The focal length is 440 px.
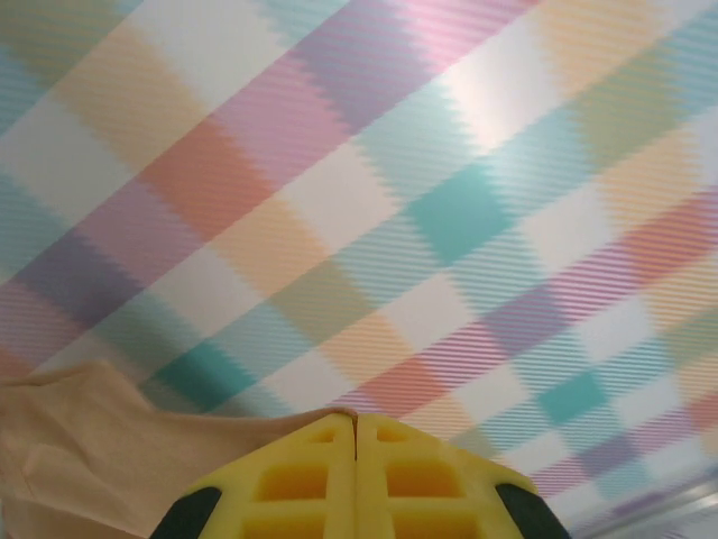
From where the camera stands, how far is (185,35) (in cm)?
33.6

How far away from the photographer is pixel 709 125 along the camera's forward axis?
416 millimetres

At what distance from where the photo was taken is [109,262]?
1.415 feet

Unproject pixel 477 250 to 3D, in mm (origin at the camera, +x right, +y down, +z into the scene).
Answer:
(133, -21, 468)

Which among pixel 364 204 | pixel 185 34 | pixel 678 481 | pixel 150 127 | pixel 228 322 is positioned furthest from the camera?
pixel 678 481

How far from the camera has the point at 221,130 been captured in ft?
1.24

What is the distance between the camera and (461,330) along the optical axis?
1.726 ft

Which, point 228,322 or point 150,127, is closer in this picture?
point 150,127

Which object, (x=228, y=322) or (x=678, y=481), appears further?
(x=678, y=481)

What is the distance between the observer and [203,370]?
0.52 metres

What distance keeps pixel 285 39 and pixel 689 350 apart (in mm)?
629

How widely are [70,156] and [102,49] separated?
0.315ft

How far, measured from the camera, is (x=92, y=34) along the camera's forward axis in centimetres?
33.0

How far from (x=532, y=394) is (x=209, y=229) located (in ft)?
1.55

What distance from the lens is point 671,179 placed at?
443mm

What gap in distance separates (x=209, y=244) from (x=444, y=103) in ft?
0.84

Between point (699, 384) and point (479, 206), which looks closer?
point (479, 206)

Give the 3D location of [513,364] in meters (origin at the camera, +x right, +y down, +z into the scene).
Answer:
(0.207, 0.120, 0.566)

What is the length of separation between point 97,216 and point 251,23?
0.732 ft

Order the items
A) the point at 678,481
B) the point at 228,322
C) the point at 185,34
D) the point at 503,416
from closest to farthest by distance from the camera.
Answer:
the point at 185,34 < the point at 228,322 < the point at 503,416 < the point at 678,481

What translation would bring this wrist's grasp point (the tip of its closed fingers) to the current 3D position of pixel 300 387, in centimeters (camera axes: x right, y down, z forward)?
(-6.6, 11.1, 45.7)

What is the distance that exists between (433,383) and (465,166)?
28.8 cm

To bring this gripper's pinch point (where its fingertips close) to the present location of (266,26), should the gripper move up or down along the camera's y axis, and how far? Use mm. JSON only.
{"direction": "up", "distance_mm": 225}

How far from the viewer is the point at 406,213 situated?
0.44 metres

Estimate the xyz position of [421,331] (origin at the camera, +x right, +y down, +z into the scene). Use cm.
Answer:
(8.1, 7.2, 52.1)

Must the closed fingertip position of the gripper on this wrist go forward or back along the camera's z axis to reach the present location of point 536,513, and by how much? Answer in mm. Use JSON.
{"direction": "back", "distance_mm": 37}

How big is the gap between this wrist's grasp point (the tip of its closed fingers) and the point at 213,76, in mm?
343
